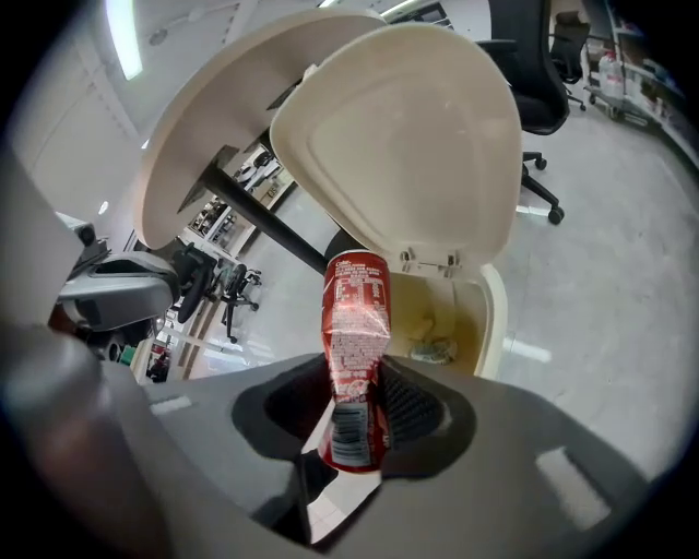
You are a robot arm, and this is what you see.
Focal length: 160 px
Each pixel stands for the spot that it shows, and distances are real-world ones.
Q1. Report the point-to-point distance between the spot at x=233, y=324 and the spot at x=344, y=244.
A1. 1.48 m.

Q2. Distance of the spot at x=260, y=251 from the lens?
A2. 1.84 m.

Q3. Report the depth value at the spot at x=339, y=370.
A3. 0.09 m.

